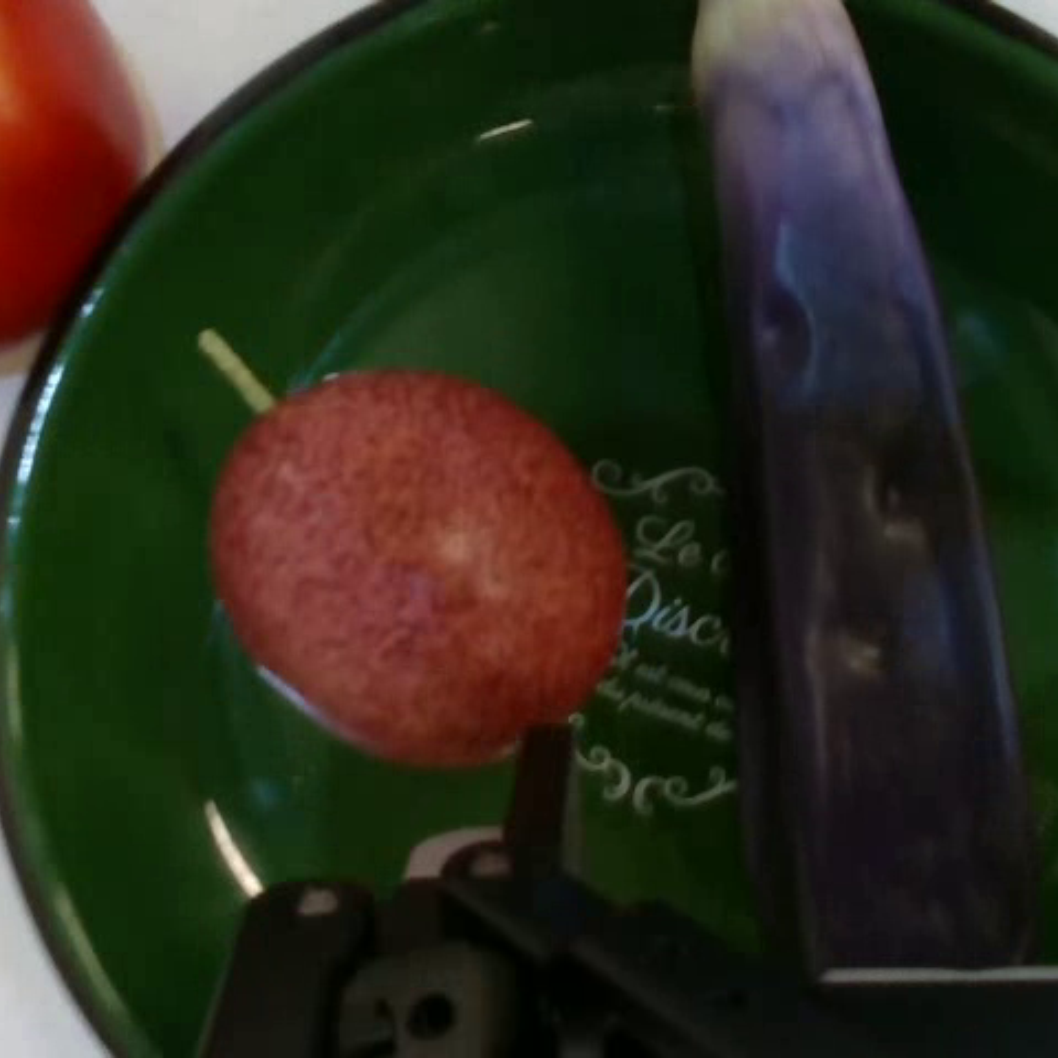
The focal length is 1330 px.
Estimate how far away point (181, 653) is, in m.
0.243
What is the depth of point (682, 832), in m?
0.241
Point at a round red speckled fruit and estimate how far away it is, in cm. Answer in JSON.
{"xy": [422, 565], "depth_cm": 19.3}
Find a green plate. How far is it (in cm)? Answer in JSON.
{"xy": [159, 728], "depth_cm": 24.0}
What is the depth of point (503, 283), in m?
0.249
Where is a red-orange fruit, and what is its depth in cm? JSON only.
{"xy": [5, 179], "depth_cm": 20.5}
